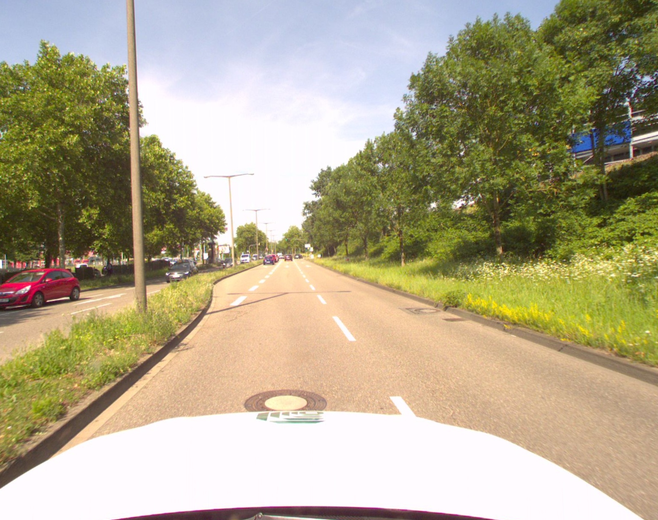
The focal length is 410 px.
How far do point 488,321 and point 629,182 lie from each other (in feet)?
46.5

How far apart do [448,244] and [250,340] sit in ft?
81.1

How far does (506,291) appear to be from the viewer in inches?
411

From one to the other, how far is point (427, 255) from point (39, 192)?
25.8 meters

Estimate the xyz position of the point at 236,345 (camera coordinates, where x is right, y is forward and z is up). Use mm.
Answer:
(-1657, 7141, -1481)

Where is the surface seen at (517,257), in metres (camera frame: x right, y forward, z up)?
(8.60, 20.44, 0.15)

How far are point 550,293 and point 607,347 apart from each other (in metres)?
3.64

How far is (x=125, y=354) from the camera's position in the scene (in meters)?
4.87

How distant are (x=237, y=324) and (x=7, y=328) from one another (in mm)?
6065

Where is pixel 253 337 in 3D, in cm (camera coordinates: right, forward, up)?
(-147, 773, -144)

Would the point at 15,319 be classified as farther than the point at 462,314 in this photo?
Yes

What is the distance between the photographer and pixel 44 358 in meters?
4.67

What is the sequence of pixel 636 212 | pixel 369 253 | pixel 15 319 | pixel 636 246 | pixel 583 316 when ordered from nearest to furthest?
pixel 583 316
pixel 15 319
pixel 636 246
pixel 636 212
pixel 369 253

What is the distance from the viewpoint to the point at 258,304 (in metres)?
13.1

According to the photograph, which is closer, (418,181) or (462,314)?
(462,314)

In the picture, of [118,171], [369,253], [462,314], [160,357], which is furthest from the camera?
[369,253]

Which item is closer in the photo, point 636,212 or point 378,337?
point 378,337

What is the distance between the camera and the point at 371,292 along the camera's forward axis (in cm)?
1729

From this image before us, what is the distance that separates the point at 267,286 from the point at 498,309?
46.3 feet

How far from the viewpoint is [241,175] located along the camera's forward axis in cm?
4238

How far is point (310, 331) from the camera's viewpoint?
8.38 metres

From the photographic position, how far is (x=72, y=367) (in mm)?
4503

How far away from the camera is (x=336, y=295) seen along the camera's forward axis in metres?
16.2
